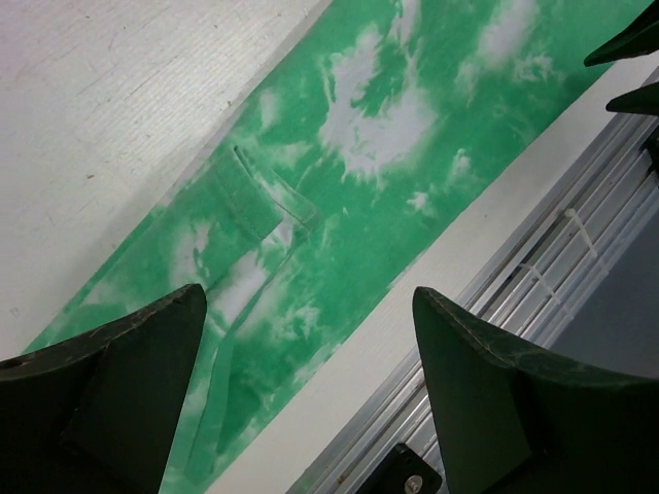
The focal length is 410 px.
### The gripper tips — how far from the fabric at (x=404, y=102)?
Around 20.3 cm

